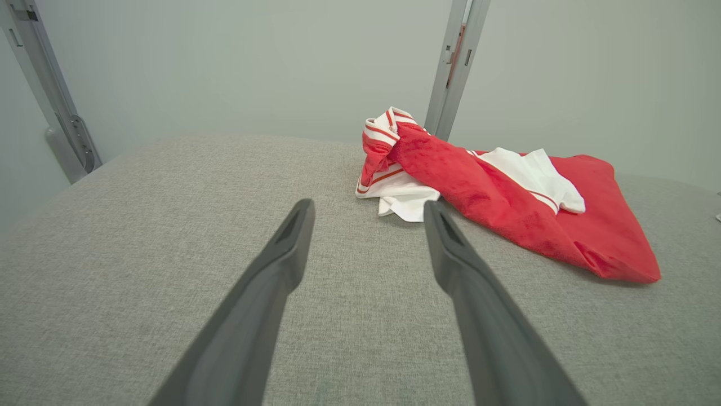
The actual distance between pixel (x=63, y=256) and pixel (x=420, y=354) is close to 29.0 cm.
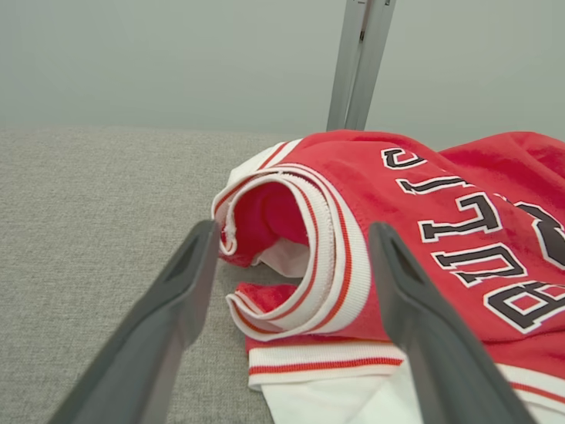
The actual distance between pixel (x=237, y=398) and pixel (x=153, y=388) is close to 11.0 cm.
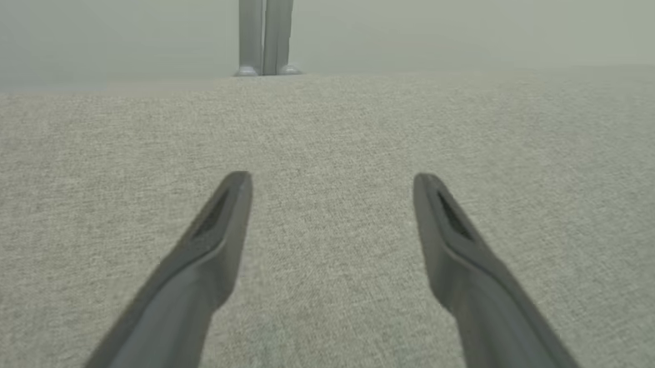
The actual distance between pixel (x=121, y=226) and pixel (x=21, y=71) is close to 48.0 cm.
